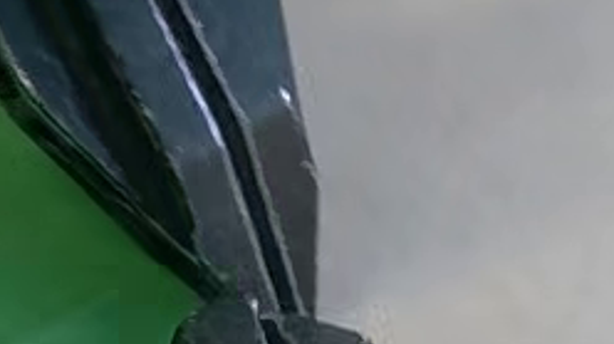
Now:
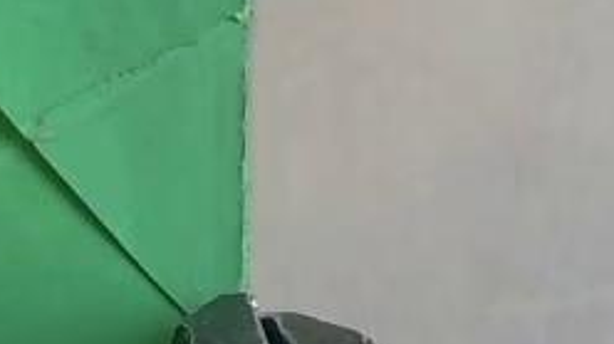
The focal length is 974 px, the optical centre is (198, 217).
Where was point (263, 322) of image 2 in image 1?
on the gripper
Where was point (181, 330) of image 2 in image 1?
on the gripper
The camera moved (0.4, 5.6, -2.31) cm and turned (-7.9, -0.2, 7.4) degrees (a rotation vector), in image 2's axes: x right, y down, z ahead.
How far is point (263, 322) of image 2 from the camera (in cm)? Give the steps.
Same point in image 1: it moves with the camera, so can't triangulate
Depth ≈ 9.0 cm
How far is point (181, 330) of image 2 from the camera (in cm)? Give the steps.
Same point in image 1: it moves with the camera, so can't triangulate
Depth ≈ 8.7 cm
